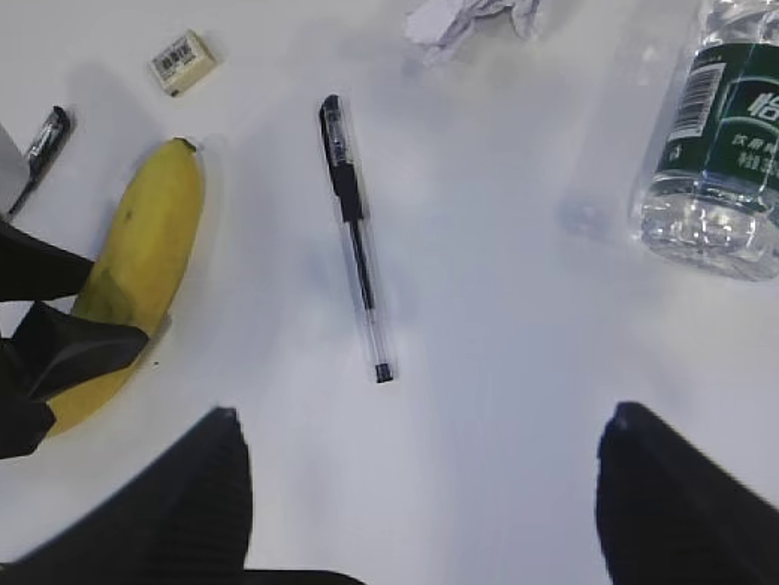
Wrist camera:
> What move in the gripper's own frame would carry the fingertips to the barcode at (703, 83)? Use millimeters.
118 to the right, then 20 up, then 198 forward
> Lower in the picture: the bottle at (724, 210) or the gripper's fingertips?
the gripper's fingertips
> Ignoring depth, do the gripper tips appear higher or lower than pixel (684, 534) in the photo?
higher
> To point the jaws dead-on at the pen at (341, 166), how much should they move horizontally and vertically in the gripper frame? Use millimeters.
35 to the left, then 33 down
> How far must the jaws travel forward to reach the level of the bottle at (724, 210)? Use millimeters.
161
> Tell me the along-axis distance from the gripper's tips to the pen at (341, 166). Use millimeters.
266
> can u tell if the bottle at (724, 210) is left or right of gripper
right
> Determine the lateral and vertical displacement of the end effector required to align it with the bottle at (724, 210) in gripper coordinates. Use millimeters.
118 to the right, then 21 down
